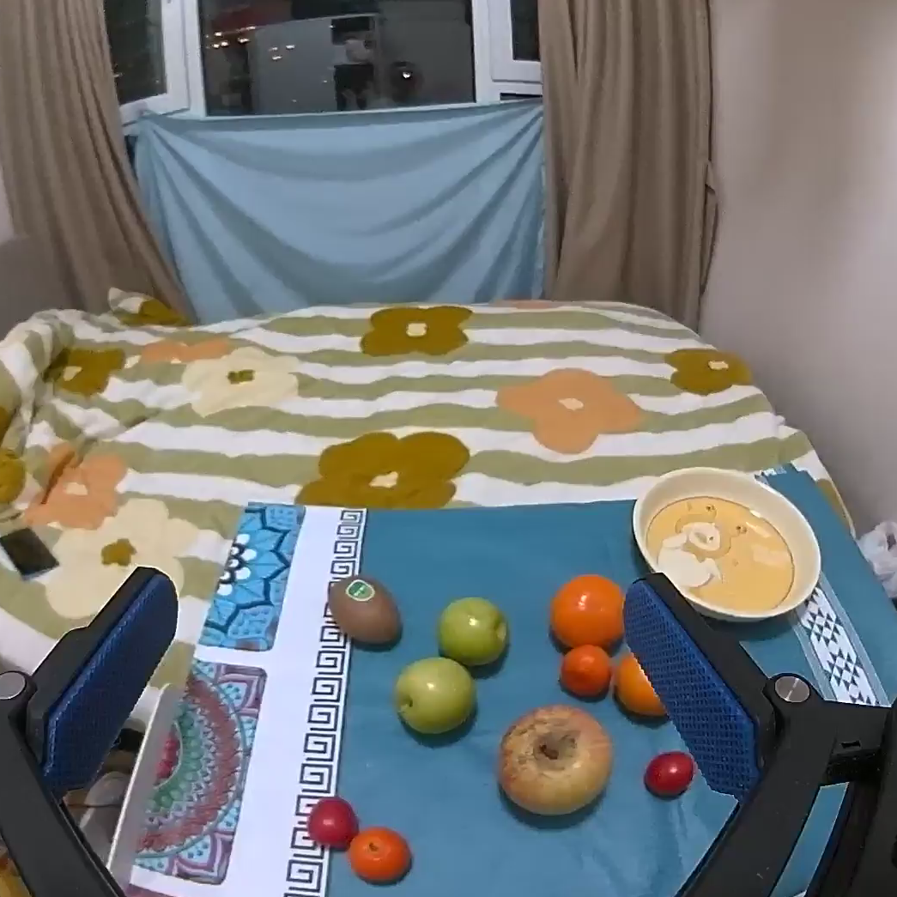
How far from the camera would you say the blue cloth seen at (422, 204) is? Answer in a sentence.

In camera coordinates, the blue cloth seen at (422, 204) has a depth of 157.0cm.

How far from the camera would you say the flowered quilt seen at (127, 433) is? Answer in a sentence.

In camera coordinates, the flowered quilt has a depth of 101.6cm.

How far from the camera would you say the kiwi is? Answer in a sentence.

In camera coordinates, the kiwi has a depth of 38.6cm.

